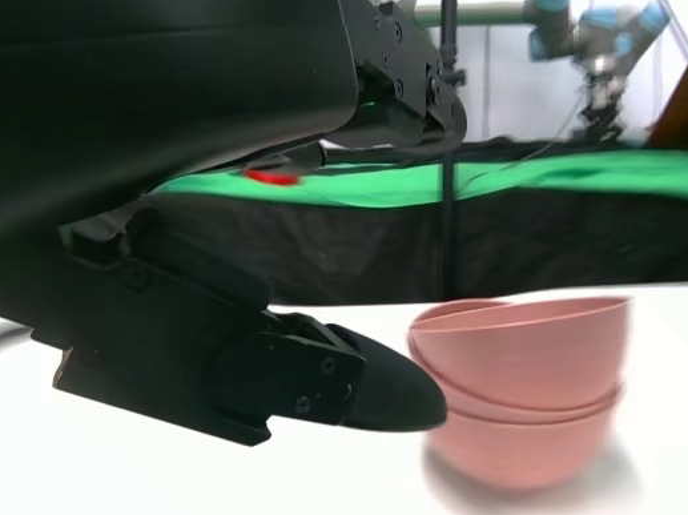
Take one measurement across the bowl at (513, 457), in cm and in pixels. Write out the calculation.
Real size: about 7.9 cm
Edges: (440, 455), (603, 442)
Size in the image = sqrt((603 - 440)^2 + (455 - 442)^2) = 164 px
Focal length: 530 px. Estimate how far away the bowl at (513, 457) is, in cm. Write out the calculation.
Depth = focal length * real size / size in the image = 530 * 7.9 / 164 = 25.5 cm
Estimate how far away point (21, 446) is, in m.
0.325
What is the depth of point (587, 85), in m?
1.220
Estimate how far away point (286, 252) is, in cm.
86.2
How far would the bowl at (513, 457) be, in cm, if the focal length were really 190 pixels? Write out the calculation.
Depth = focal length * real size / size in the image = 190 * 7.9 / 164 = 9.2 cm
